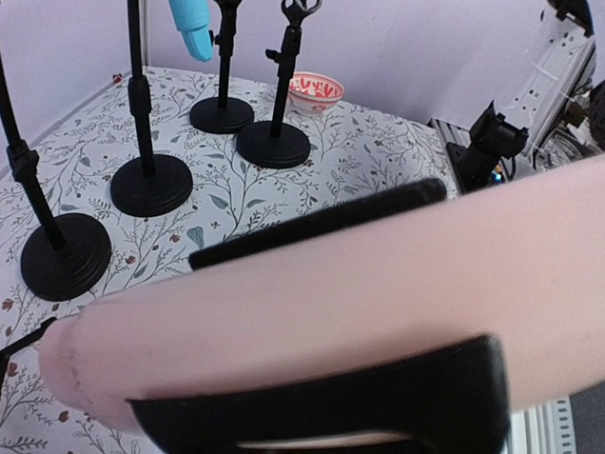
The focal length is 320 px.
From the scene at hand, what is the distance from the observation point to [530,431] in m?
0.24

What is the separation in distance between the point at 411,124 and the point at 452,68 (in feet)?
0.57

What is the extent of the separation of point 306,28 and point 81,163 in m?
0.51

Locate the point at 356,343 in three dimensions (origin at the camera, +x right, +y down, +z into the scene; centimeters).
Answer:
(0.9, 1.9, 5.0)

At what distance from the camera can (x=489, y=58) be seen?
1.916 feet

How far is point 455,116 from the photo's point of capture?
703 mm

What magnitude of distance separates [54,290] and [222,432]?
0.30 m

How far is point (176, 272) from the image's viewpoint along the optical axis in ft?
1.03

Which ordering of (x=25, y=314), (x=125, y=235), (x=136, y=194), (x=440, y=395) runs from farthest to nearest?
(x=136, y=194) → (x=125, y=235) → (x=25, y=314) → (x=440, y=395)

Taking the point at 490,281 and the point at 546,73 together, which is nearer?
the point at 490,281

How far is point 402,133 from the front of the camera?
611 millimetres

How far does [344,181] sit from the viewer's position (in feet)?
1.52

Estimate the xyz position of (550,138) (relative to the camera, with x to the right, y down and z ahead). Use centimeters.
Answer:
(66.3, -23.3, 67.1)

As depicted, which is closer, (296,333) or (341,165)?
(296,333)

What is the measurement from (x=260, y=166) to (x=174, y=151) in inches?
5.15

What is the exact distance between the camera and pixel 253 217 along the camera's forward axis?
38.4 cm

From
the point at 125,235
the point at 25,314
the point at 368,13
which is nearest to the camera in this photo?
the point at 25,314

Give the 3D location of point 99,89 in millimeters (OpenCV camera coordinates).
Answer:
(-442, -297, 568)

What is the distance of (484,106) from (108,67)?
88.6cm

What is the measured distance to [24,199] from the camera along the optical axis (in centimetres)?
32.8

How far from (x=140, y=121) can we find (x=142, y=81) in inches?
1.81

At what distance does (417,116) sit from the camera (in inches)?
28.24

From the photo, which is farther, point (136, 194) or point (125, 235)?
point (136, 194)
